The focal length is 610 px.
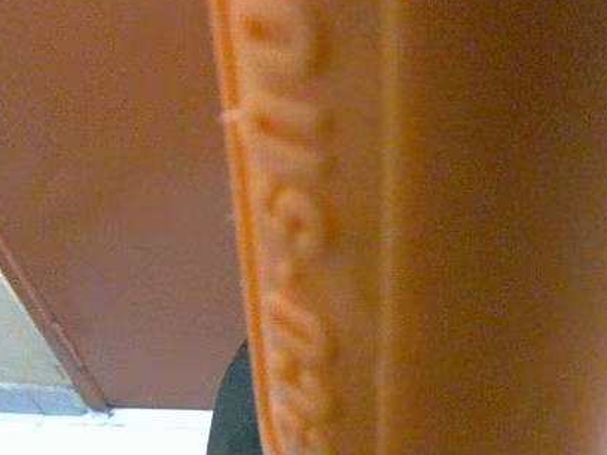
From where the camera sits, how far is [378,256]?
0.05 meters

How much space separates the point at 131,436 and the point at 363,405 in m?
1.09

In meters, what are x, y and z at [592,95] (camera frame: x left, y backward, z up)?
(-0.021, -0.043, 0.010)

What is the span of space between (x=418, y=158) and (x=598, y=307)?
0.069ft

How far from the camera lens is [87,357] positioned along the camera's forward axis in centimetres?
100.2

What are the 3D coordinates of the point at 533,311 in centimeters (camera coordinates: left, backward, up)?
(-2.0, -5.1, -0.7)

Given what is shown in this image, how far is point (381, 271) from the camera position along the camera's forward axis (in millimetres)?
52

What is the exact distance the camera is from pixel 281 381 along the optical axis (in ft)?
0.21

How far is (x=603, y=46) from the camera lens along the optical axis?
42 millimetres

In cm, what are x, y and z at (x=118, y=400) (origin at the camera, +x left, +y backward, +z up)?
(31.8, -106.1, -30.0)

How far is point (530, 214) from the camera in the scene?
1.85 inches

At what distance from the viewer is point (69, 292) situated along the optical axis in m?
0.92

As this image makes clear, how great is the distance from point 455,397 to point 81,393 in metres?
1.09

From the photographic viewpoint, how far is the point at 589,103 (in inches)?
1.71

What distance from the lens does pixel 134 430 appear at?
1.05 meters

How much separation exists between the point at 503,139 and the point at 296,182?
0.059ft
